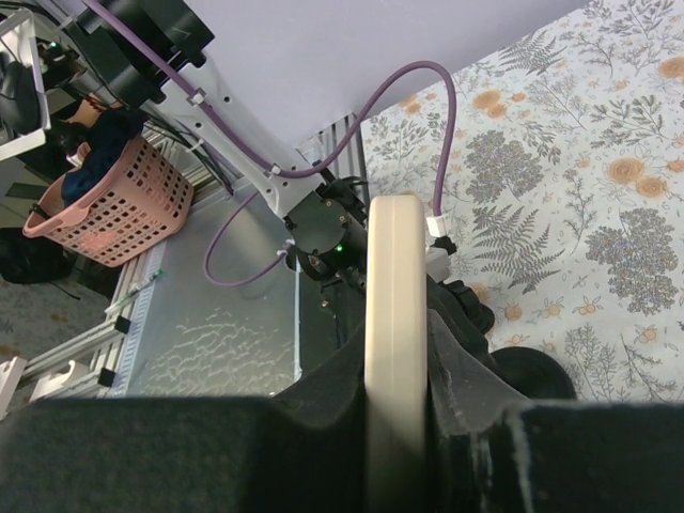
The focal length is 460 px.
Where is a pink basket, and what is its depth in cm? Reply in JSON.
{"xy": [129, 213], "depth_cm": 89.5}
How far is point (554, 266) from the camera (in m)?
0.522
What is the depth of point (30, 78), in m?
0.691
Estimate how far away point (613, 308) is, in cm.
46.4
